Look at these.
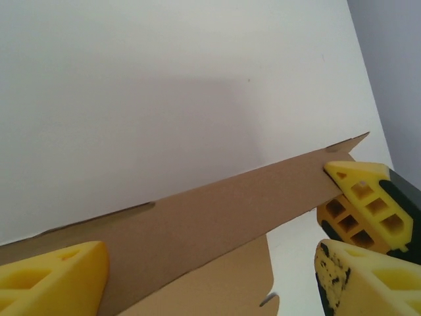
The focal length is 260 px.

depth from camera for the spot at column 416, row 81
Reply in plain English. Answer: 0.533m.
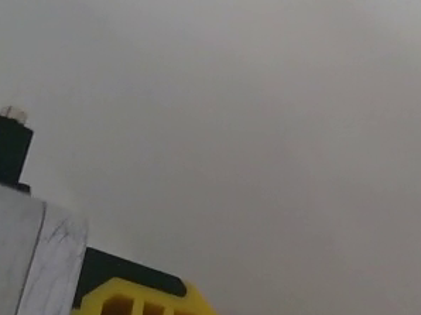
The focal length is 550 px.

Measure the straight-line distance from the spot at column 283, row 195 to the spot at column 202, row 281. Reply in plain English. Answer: Around 0.056m, point to point.
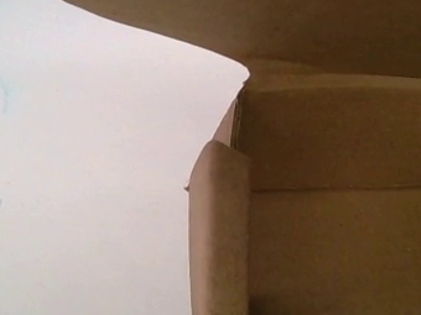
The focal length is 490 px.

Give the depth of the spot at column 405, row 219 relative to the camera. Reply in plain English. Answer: The spot at column 405, row 219 sits about 0.137m away.
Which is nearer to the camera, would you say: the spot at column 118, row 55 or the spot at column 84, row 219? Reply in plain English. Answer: It looks like the spot at column 84, row 219 is nearer.
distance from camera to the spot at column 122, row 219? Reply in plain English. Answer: Its depth is about 0.309m.
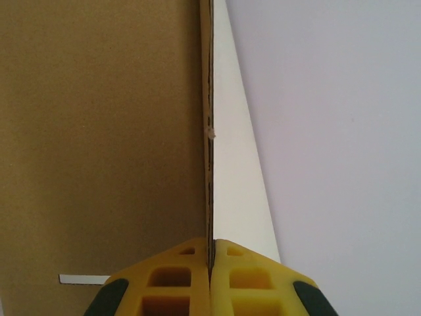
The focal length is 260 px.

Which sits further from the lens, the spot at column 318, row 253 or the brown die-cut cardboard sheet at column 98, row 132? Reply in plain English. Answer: The spot at column 318, row 253, by depth.
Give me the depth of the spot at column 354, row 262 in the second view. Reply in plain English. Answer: The depth is 0.237m.
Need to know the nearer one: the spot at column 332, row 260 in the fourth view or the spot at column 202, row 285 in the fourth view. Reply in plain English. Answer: It's the spot at column 202, row 285 in the fourth view.
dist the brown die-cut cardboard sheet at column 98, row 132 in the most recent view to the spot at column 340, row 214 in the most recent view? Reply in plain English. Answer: approx 0.464m
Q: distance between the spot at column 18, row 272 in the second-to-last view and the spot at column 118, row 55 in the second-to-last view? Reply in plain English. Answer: ~0.196m
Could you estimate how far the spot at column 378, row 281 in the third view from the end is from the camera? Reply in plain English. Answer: It's 0.228m away.
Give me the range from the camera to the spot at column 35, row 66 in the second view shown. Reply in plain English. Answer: Close to 0.385m.
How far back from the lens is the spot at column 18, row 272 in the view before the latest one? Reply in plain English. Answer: That's 0.294m.
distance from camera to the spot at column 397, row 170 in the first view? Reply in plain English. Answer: 0.603m or so.
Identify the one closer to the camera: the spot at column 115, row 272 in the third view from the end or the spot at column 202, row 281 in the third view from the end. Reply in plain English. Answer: It looks like the spot at column 115, row 272 in the third view from the end is nearer.
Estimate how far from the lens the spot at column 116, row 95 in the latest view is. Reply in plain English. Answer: Close to 0.111m.
